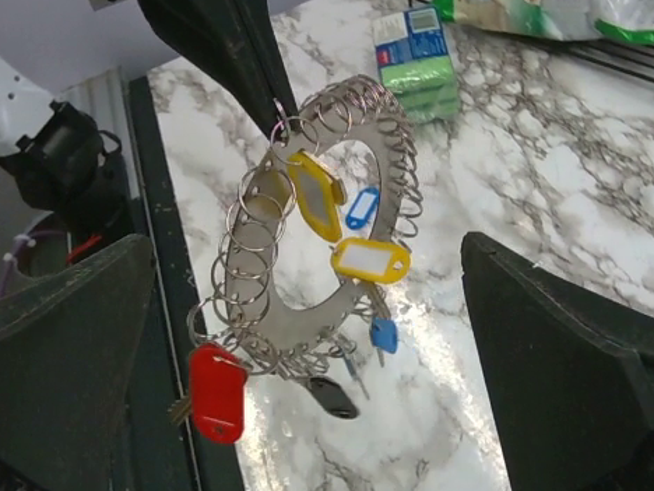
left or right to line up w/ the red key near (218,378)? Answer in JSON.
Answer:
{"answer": "left"}
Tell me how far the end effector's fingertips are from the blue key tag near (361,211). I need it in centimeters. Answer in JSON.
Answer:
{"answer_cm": 38.3}
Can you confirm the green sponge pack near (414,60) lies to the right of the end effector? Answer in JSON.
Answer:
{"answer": true}
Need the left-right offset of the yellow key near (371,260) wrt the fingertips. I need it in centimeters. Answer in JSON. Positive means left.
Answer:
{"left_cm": -2.5}
